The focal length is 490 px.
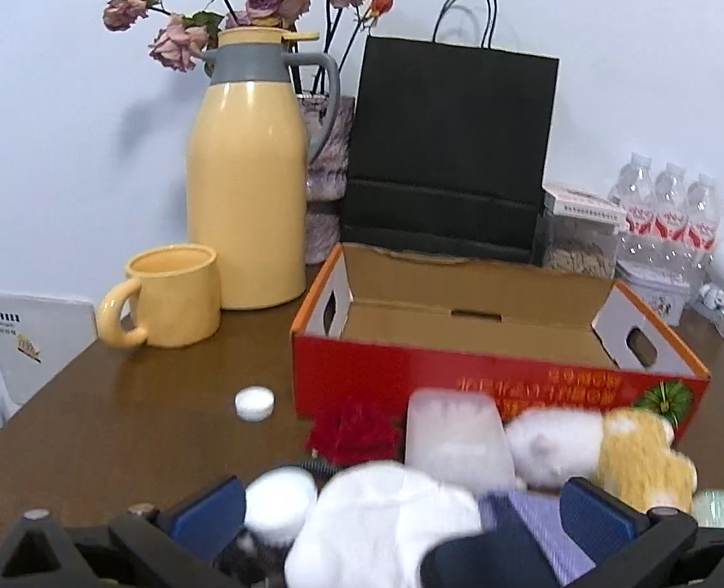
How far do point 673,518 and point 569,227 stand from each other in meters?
0.56

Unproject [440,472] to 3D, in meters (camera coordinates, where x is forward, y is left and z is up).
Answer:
(0.259, -0.044, -0.101)

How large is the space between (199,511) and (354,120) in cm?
57.7

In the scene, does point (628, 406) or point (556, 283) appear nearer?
point (628, 406)

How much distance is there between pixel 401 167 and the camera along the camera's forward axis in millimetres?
617

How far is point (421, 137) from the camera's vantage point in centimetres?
59.9

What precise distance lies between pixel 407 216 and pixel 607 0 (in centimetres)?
47.1

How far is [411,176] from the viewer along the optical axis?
0.62 metres

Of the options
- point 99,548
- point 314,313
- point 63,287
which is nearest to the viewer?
point 99,548

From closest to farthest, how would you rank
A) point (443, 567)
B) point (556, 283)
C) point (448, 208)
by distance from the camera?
point (443, 567) < point (556, 283) < point (448, 208)

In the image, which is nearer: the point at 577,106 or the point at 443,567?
the point at 443,567

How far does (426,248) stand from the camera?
25.31 inches

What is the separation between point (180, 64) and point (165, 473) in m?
0.45

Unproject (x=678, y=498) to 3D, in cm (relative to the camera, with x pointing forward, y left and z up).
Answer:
(20.9, -17.7, -11.0)

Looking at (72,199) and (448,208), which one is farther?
(72,199)

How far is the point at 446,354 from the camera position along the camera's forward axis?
0.32 meters

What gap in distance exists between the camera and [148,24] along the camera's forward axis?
694mm

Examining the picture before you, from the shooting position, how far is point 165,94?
734mm

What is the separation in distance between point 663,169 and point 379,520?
0.70 meters

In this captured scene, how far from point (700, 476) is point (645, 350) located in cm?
14.8

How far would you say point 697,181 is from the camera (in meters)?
0.62

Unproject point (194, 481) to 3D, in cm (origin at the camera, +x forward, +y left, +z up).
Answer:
(28.5, 11.2, -11.8)

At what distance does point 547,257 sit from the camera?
614 mm
